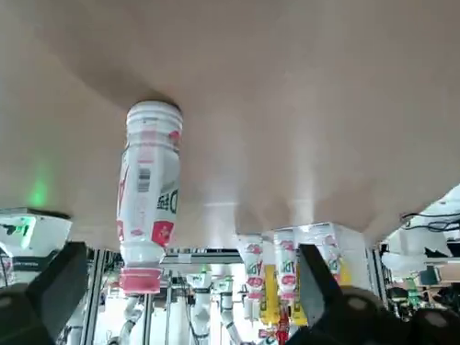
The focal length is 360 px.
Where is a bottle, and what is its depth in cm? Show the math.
Position in the image: (147, 192)
Endpoints: (137, 295), (158, 101)
Span in the image = √((158 - 137)² + (295 - 101)²) = 195 px
Real span ≈ 20.2 cm
Distance = focal length · real span / span in the image = 360 · 20.2 / 195 = 37.3 cm
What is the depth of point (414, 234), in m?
1.10
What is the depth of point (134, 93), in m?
0.40
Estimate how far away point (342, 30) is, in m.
0.30
